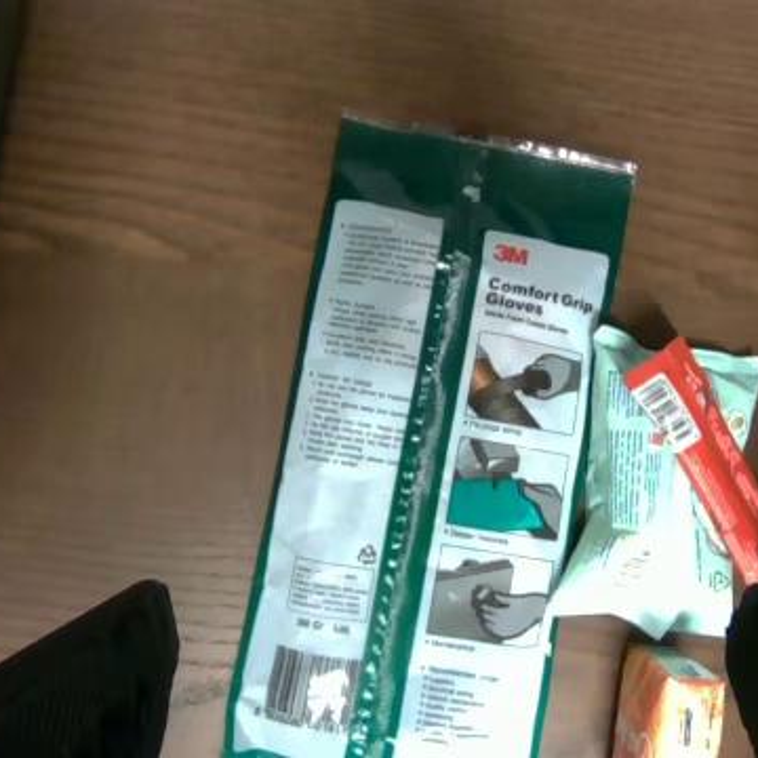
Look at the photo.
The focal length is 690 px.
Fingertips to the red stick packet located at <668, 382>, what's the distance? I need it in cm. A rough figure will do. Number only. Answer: 21
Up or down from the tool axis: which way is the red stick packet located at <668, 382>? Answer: down
